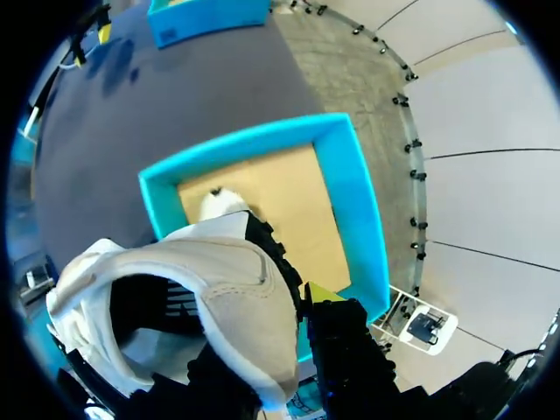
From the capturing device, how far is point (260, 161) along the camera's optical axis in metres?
0.34

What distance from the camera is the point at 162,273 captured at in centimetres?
6.3

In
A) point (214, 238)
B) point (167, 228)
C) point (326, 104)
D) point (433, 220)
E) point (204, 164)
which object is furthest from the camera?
point (433, 220)

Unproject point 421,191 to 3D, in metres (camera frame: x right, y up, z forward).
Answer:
(1.333, 0.249, 1.568)

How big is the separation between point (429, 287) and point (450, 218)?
0.81m

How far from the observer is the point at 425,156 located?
141.9 centimetres

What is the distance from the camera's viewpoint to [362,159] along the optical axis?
0.825 feet

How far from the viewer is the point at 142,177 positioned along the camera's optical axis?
16.5 cm

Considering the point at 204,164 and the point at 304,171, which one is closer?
the point at 204,164

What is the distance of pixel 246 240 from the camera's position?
0.364ft

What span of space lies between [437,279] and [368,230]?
1.88m

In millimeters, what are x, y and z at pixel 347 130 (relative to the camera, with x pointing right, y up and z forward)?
(83, 128, 250)

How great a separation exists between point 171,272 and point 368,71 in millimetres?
2080

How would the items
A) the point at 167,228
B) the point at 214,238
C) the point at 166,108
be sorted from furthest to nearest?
1. the point at 166,108
2. the point at 167,228
3. the point at 214,238

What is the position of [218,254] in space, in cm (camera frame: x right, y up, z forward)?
(-3.5, -1.8, 8.1)

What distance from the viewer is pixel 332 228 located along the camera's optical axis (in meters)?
0.40

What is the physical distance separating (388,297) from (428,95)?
1918 millimetres

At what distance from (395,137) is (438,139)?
1.509ft

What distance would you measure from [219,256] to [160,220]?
173 mm

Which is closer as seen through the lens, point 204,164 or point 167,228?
point 167,228

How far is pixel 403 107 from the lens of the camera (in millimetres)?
1459

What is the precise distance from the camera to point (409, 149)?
1.46m

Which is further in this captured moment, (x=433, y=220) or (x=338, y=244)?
(x=433, y=220)
